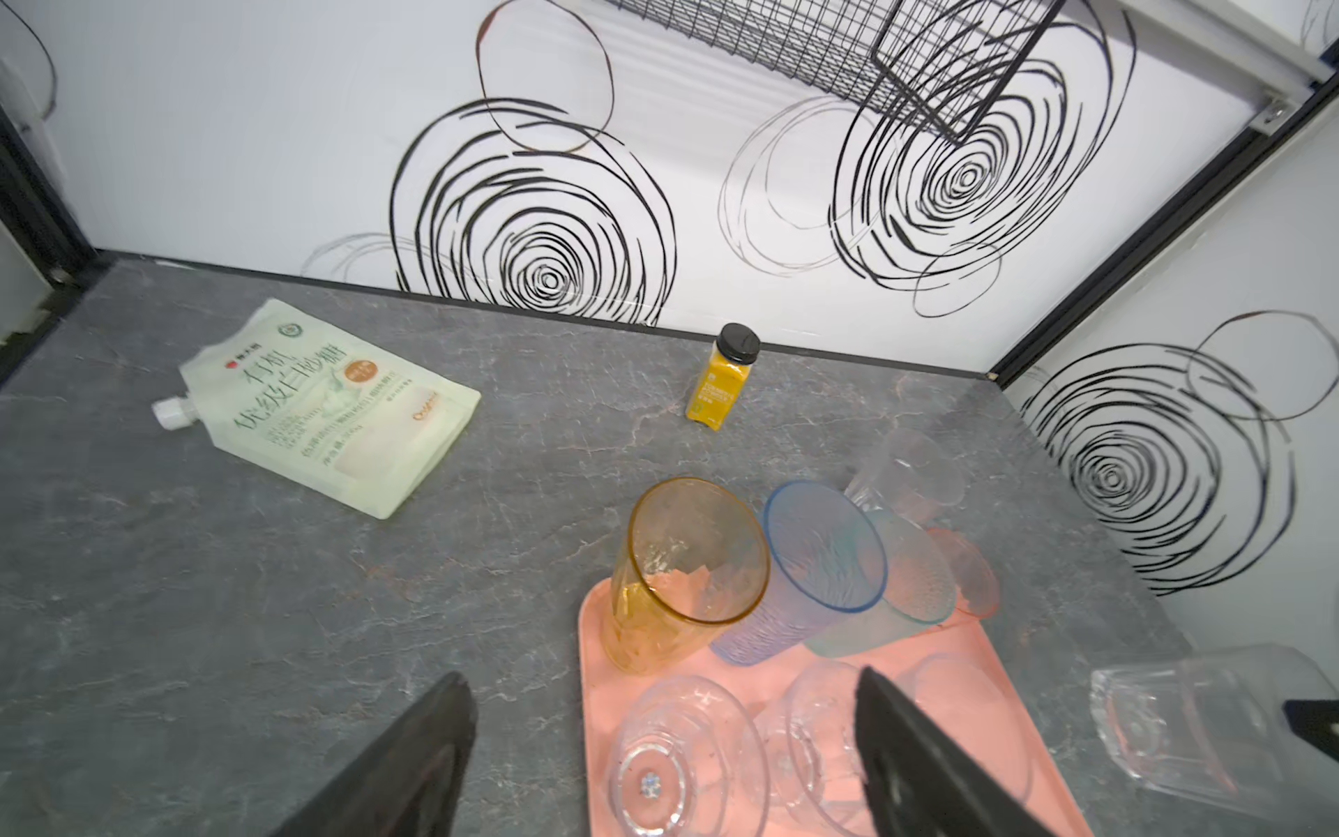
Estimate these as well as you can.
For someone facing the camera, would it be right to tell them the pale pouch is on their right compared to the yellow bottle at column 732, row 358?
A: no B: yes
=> B
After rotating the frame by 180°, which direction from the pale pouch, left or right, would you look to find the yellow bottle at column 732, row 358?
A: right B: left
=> B
